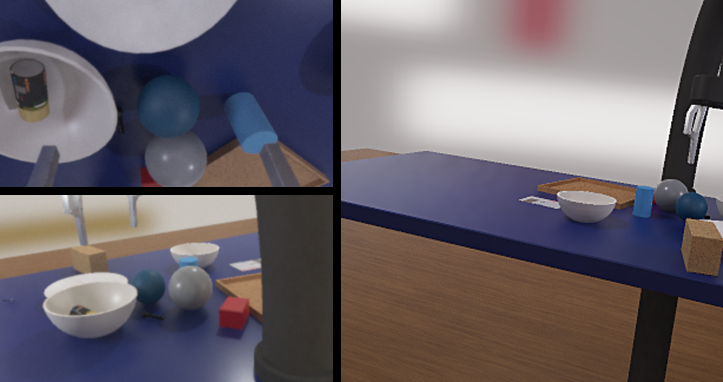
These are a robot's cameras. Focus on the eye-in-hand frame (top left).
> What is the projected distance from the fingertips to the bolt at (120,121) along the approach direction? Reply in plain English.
Counting only the direction the gripper points, the bolt at (120,121) is ahead of the jaw tips by 0.099 metres.
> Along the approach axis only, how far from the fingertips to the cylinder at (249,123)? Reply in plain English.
Counting only the direction the gripper points, the cylinder at (249,123) is ahead of the jaw tips by 0.073 metres.
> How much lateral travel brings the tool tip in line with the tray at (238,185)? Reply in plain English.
The arm's lateral step to align the jaws with the tray at (238,185) is 0.137 metres right.
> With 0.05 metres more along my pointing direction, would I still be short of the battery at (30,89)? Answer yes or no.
yes
